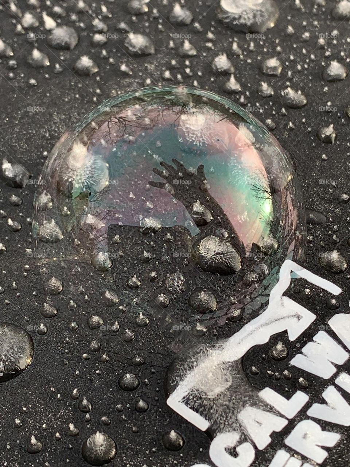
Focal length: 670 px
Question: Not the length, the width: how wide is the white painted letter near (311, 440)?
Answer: 1.1 centimetres

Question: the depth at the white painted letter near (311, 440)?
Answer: 16.2 centimetres

